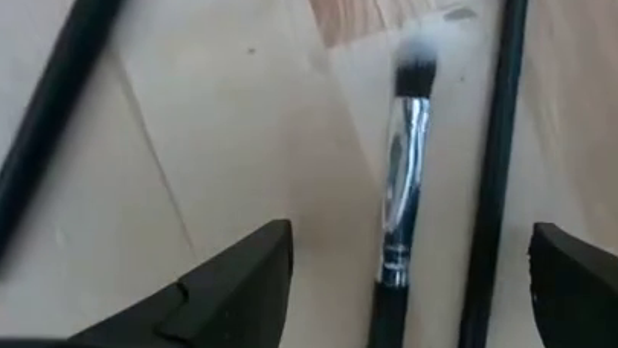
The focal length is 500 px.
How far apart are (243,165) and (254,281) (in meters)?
0.041

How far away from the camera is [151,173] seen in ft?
0.386

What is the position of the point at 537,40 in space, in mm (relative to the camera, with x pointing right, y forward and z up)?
(53, 108, 31)

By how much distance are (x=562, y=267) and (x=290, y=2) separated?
0.258 ft

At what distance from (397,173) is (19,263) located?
0.090 metres

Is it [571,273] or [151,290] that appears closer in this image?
[571,273]

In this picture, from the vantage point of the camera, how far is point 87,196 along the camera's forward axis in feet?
0.391

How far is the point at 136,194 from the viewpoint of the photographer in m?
0.118

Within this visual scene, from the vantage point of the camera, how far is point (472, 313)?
0.114 meters

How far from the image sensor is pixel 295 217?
11.6 cm

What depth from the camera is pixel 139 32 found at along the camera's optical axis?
11.4cm

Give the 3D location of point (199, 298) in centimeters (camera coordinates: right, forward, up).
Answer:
(-1.5, 7.1, -1.7)

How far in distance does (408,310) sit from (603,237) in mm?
50

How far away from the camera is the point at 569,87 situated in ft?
0.358

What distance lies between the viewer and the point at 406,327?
4.63 inches

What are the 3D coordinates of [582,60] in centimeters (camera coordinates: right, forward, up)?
(6.4, 10.8, 2.6)

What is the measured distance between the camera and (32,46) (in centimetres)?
11.6

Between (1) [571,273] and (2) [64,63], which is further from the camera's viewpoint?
(2) [64,63]

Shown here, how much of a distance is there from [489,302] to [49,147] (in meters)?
0.106

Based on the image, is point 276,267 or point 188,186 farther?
point 188,186

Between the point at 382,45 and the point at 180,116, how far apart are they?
4.9cm
